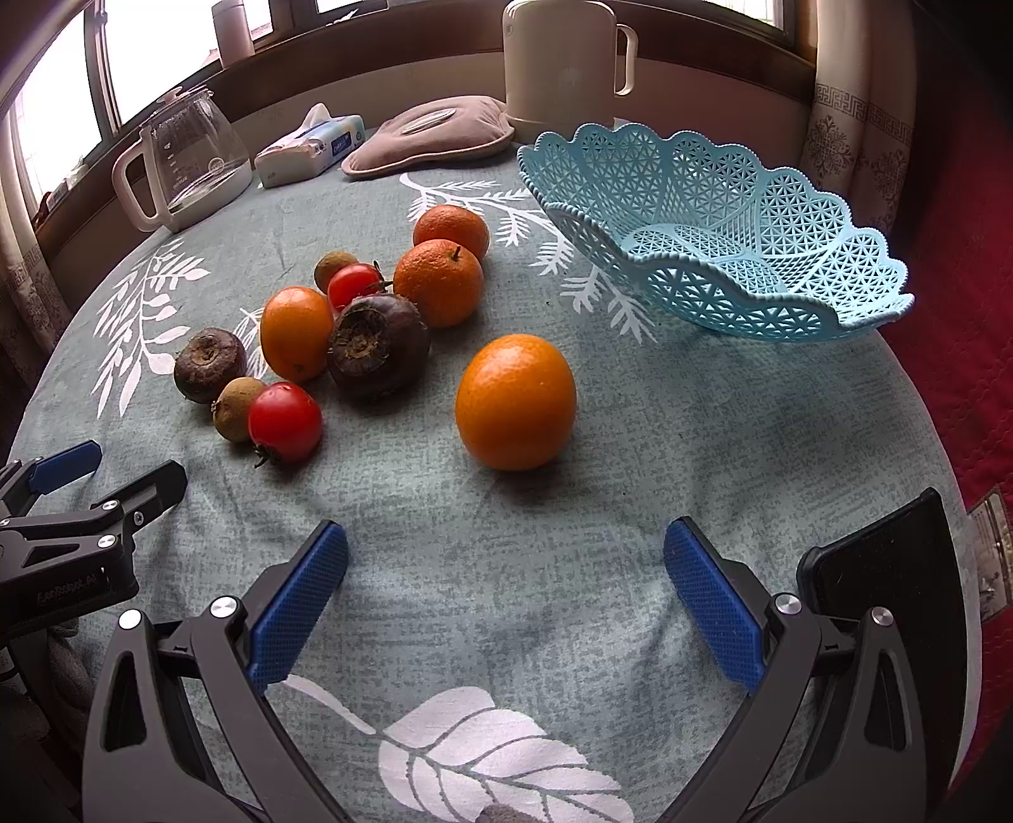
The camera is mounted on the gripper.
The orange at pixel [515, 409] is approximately 3.5cm in width.
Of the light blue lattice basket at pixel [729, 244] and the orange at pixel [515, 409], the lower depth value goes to the orange.
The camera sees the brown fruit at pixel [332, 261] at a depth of 17.7cm.
